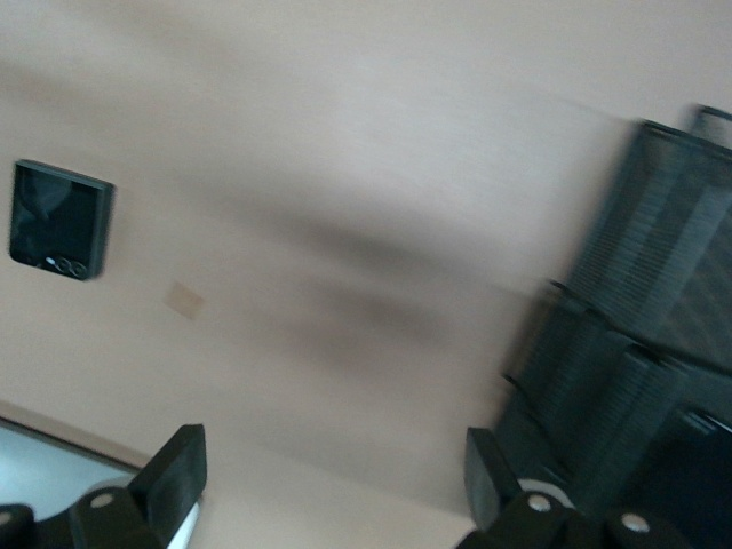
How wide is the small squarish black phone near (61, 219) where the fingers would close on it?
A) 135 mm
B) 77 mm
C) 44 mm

B

